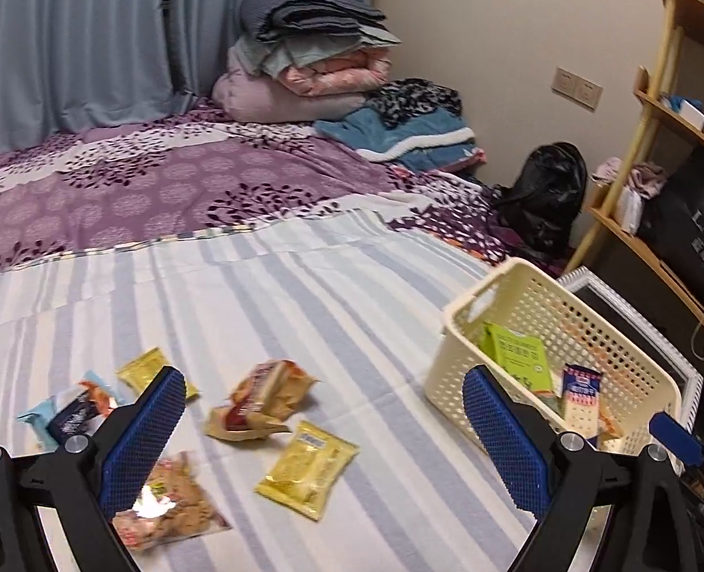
The picture puts the point at column 526, row 34 at a depth of 85.8 cm.
The picture puts the point at column 313, row 111 at a depth of 120.2 cm.
The picture puts the point at column 260, row 31 at a depth of 91.5 cm.
The picture puts the point at column 301, row 28 at a depth of 92.1 cm.
The picture puts the point at column 211, row 63 at a depth of 116.4 cm.
The picture puts the point at column 370, row 279 at a depth of 49.5 cm.
The distance between the camera and the point at column 270, row 357 comes out to 35.3 cm.
Between the point at column 260, row 31 and the point at column 370, row 279, the distance is 99.7 cm.
